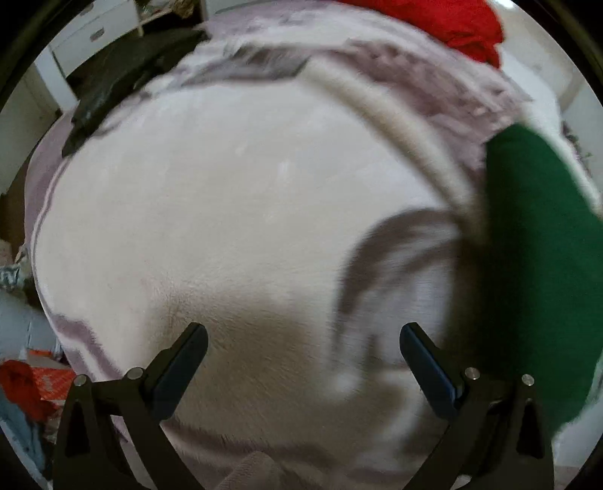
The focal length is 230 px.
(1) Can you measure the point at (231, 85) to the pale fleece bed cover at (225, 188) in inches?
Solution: 6
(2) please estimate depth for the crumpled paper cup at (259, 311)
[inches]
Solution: Not in this picture.
